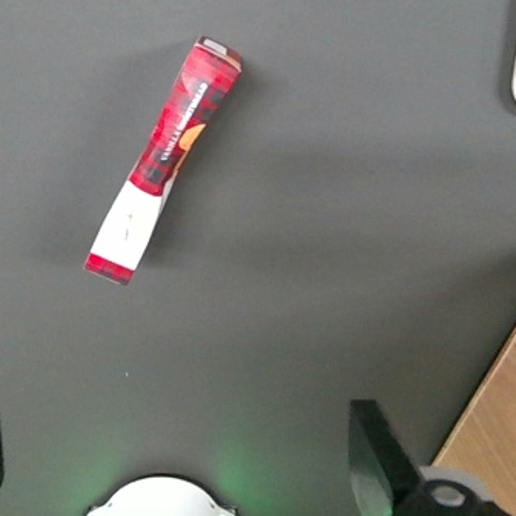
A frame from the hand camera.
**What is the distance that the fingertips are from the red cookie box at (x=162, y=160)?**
Close to 33.2 cm.

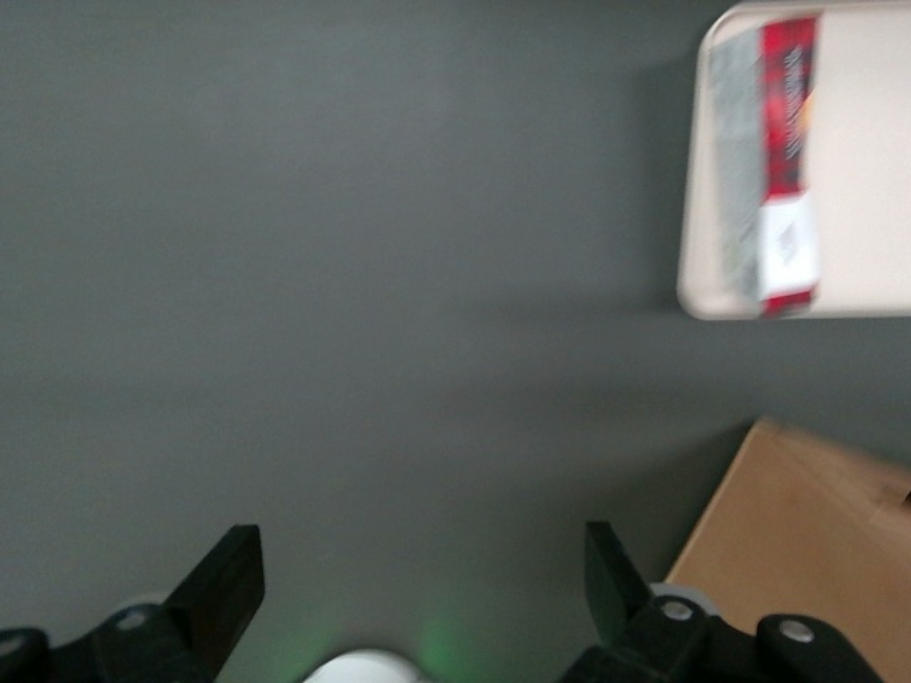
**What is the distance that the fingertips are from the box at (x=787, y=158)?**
Close to 41.6 cm.

